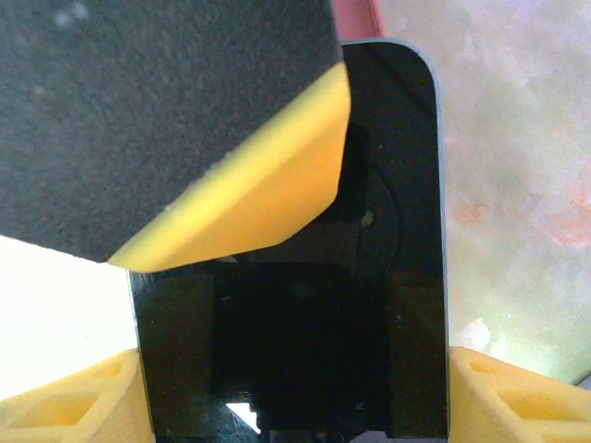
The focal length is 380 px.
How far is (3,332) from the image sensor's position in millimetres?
175

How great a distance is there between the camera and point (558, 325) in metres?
0.178

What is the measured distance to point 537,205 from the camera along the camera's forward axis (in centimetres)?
17.3

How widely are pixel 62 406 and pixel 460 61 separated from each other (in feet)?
0.609

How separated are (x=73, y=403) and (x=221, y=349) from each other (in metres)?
0.030

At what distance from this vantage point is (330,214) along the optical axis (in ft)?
0.272

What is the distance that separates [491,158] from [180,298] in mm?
150

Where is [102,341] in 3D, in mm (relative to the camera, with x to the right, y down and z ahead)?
(-90, 56, 176)

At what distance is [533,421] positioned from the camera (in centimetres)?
6.1

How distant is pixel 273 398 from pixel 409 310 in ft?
0.119

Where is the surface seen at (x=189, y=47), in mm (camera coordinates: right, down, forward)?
(-10, -16, 36)

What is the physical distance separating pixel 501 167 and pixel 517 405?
0.128 meters

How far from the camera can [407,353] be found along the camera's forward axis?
0.276ft

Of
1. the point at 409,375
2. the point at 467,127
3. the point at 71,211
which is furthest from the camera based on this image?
the point at 467,127

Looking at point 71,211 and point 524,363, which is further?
point 524,363

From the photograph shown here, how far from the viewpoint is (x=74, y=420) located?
0.230 ft

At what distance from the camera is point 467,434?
76mm

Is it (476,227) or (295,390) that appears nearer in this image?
(295,390)

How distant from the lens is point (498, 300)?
0.579 feet

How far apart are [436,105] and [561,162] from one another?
12.8 cm

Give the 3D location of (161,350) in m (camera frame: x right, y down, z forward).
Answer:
(-0.030, 0.029, 0.085)

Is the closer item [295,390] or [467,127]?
[295,390]

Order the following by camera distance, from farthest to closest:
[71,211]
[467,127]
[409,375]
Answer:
[467,127]
[409,375]
[71,211]
